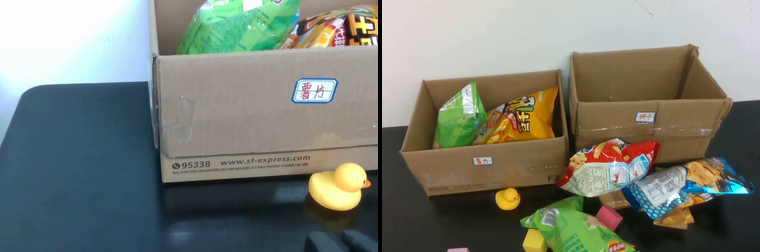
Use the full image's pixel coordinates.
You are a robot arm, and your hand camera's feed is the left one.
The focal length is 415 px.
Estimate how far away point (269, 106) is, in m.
0.387
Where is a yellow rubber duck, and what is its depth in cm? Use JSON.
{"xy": [338, 186], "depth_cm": 41.3}
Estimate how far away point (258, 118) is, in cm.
39.5
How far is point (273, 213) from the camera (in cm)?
41.1
